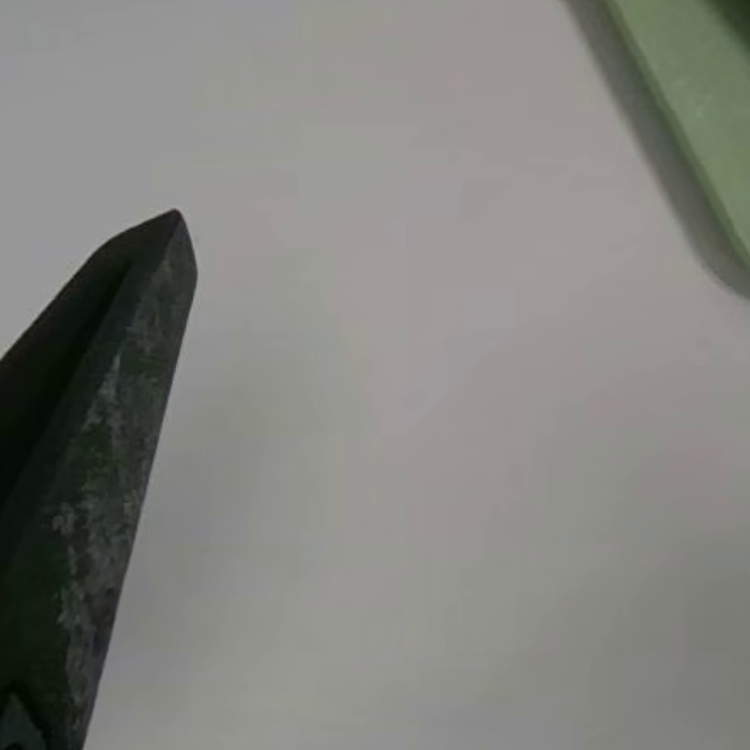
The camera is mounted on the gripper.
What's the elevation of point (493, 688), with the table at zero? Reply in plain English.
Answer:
It's 0.0 cm up.
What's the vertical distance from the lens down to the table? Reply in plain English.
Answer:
The camera is at 29.2 cm.
